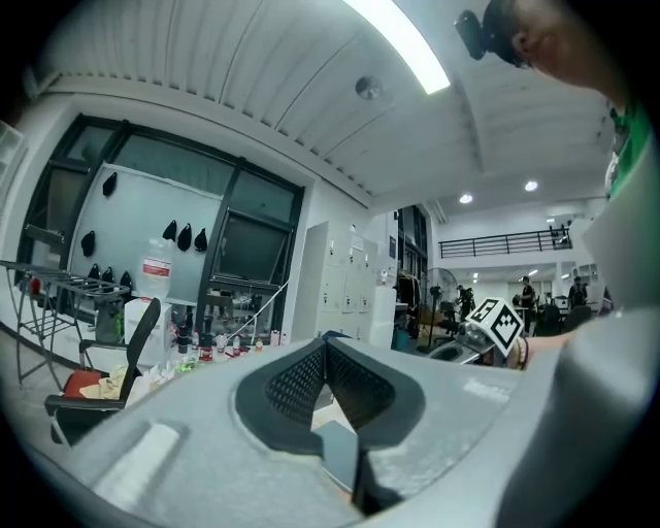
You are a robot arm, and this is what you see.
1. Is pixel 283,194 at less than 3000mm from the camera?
Yes
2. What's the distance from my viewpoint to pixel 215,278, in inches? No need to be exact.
The depth is 57in.
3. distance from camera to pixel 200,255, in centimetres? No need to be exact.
Approximately 140cm.
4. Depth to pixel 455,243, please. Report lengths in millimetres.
Maybe 5983mm.
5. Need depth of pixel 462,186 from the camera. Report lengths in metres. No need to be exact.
That's 1.60m.
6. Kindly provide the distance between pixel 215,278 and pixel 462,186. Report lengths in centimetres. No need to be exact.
Around 326cm, point to point.
